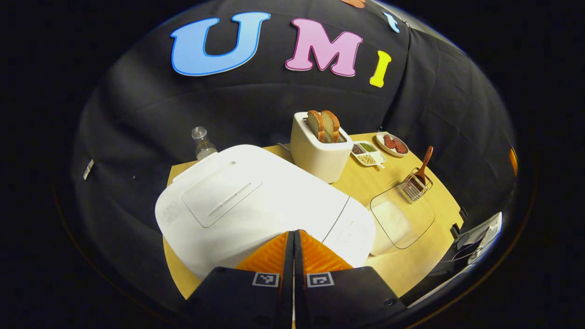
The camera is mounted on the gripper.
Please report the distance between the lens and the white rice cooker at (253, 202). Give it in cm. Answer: 17.3 centimeters.
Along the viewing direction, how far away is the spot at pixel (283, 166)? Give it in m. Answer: 0.230 meters.
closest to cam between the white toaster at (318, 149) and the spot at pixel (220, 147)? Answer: The white toaster at (318, 149).
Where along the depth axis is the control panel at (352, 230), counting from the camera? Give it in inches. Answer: 6.1 inches.
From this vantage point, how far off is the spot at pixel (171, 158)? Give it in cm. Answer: 45.7 centimeters.
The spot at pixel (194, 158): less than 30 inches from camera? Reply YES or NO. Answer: YES.
